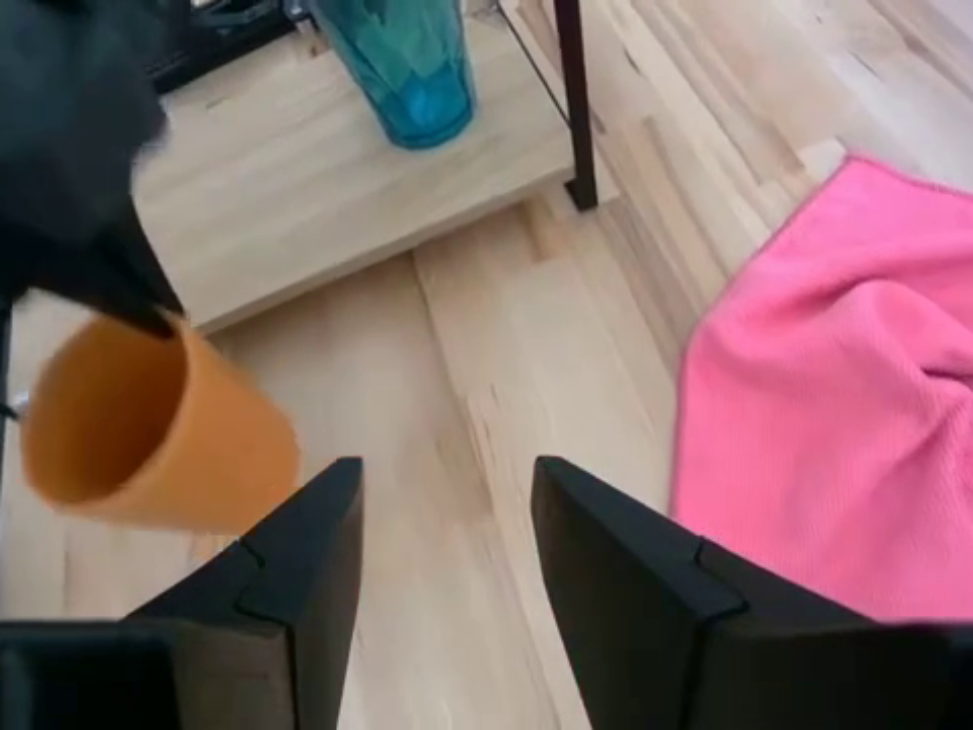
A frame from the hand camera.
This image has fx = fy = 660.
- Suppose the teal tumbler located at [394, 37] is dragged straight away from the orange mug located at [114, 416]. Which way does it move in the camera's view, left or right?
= right
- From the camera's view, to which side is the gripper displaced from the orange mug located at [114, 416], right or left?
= right
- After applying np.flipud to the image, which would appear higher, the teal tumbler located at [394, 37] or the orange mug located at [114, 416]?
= the orange mug
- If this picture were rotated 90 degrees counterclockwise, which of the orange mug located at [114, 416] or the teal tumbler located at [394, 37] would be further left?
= the teal tumbler
